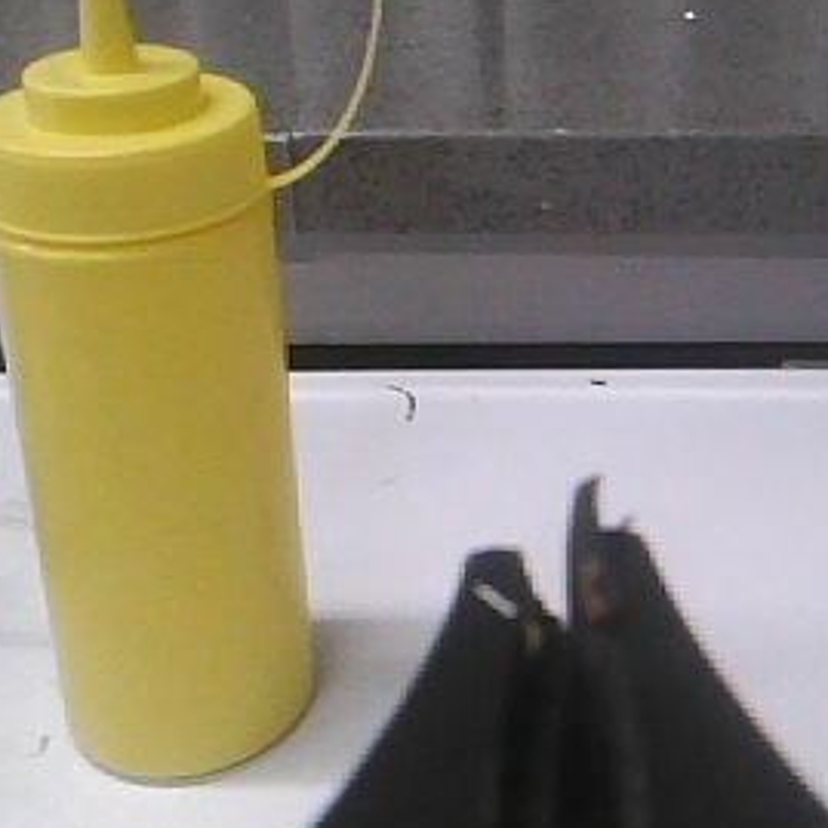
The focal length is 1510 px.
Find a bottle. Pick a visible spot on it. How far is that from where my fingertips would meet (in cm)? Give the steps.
Where the fingertips would meet: at (571, 660), depth ≈ 11.7 cm
Bottle: at (121, 170), depth ≈ 31.3 cm
Ahead = object depth - fingertip depth = 31.3 - 11.7 = 19.6 cm
Right of the fingertips ≈ -8.8 cm
Down from the fingertips ≈ -4.7 cm
Total distance = √(ahead² + right² + down²) = √(19.6² + (-8.8)² + (-4.7)²) = 22.0 cm
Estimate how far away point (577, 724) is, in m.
0.090
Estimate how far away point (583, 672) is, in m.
0.091
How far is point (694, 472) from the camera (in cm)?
50.3
